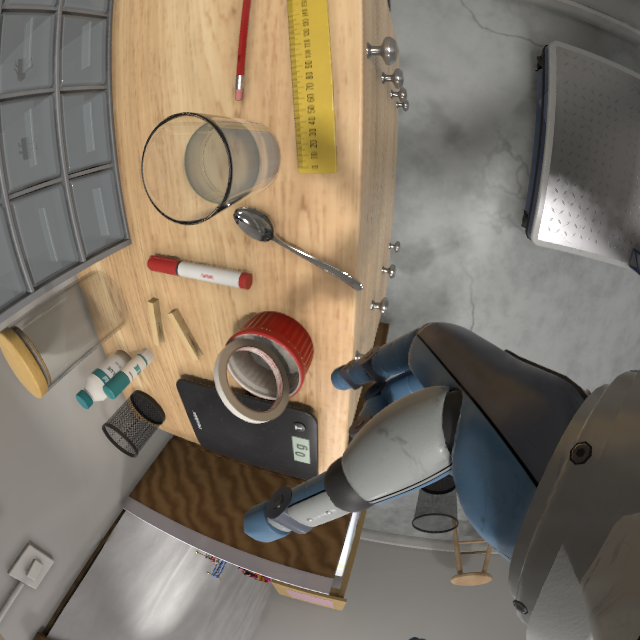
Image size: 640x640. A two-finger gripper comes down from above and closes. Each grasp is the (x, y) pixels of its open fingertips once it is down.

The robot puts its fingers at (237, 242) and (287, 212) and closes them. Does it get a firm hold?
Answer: No

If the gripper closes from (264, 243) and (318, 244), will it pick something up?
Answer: No

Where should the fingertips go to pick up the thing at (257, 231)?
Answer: [[281, 253], [296, 230]]

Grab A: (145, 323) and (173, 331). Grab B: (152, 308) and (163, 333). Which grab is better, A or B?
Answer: A

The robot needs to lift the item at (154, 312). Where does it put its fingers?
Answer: [[147, 315], [169, 327]]

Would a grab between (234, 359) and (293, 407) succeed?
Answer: No

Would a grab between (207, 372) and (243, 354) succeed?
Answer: Yes

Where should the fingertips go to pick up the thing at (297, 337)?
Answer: [[240, 394], [256, 381]]

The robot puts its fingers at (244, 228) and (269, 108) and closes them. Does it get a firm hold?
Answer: No

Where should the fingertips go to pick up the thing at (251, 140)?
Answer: [[232, 109], [245, 207]]

